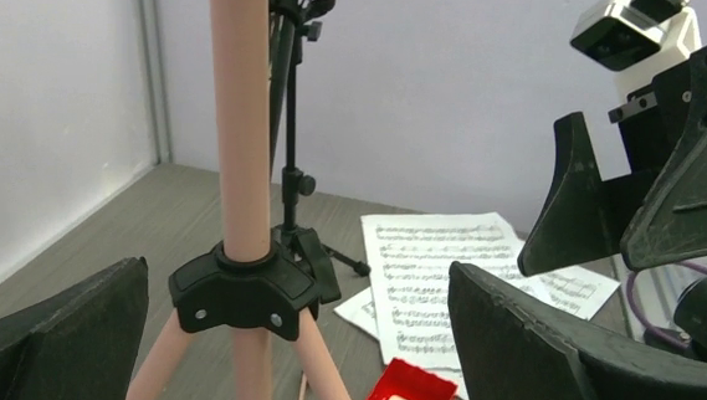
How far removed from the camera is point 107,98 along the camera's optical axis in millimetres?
773

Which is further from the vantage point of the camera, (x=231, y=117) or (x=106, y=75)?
(x=106, y=75)

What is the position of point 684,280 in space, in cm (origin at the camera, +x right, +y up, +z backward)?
(41.6, -10.2, -71.2)

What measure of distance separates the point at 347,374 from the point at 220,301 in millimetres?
347

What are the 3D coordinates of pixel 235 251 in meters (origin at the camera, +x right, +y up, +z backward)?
(-0.048, -0.021, -0.215)

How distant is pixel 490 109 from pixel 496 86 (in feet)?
0.11

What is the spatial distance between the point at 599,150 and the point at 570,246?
17.96 inches

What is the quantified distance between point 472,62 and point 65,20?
21.34 inches

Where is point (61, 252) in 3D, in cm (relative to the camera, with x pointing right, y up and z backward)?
(-38.3, -6.9, -66.9)

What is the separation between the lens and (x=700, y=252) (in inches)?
10.39

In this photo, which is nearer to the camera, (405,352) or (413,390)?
(413,390)

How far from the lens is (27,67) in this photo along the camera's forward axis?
2.032 ft

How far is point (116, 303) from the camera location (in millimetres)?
120

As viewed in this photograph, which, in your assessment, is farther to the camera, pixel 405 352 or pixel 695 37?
pixel 405 352

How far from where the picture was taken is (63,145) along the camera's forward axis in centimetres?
70.3

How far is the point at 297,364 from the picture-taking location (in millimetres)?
541

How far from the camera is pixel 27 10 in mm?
606

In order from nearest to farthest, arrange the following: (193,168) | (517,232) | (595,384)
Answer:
1. (595,384)
2. (517,232)
3. (193,168)

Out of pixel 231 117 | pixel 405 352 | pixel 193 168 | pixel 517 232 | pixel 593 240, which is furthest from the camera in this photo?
pixel 193 168

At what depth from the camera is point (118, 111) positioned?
0.80 metres

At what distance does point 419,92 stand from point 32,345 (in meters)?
0.73

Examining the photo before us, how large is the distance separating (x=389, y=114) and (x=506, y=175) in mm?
193

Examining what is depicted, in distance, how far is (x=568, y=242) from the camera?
1.179 ft
